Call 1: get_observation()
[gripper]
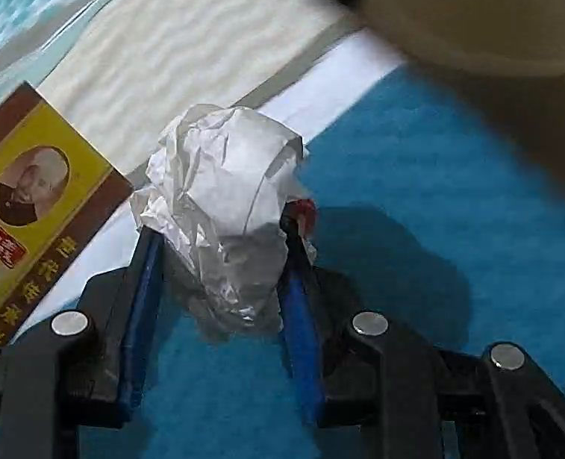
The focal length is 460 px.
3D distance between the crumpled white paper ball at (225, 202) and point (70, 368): 4.7 cm.
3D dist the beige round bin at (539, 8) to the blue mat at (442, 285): 31.3 cm.
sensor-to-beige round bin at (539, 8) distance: 31.4 cm.
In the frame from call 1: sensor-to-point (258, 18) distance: 27.1 cm.
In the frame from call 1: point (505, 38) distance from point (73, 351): 39.6 cm.
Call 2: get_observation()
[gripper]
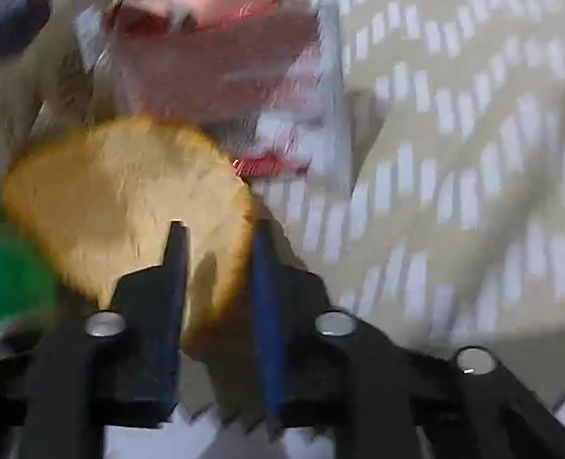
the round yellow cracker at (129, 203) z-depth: 12.7 cm.
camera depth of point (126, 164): 13.2 cm.
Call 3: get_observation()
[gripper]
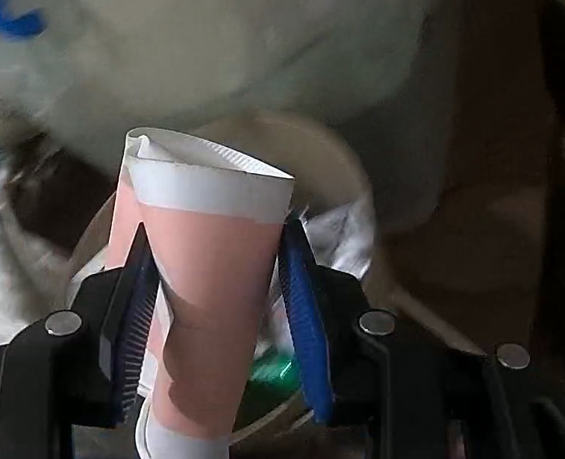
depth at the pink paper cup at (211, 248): 11.0 cm.
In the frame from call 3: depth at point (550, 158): 38.8 cm.
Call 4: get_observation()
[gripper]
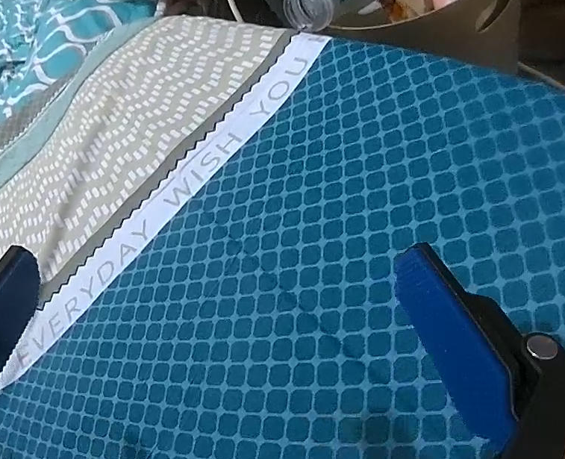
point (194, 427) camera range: 20.3 cm.
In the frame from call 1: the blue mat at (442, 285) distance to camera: 13.6 cm.
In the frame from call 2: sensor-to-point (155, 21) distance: 12.2 cm.
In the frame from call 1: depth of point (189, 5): 33.7 cm.
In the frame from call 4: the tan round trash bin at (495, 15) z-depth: 31.5 cm.
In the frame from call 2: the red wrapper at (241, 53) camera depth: 12.9 cm.
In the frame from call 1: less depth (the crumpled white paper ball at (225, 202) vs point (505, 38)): The crumpled white paper ball at (225, 202).
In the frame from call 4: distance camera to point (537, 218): 17.4 cm.
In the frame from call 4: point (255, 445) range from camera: 18.5 cm.
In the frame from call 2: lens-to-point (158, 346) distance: 8.0 cm.
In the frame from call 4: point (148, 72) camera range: 46.2 cm.
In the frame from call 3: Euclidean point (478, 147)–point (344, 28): 25.6 cm.
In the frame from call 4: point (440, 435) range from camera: 15.3 cm.
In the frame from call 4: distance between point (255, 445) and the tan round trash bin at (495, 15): 34.1 cm.
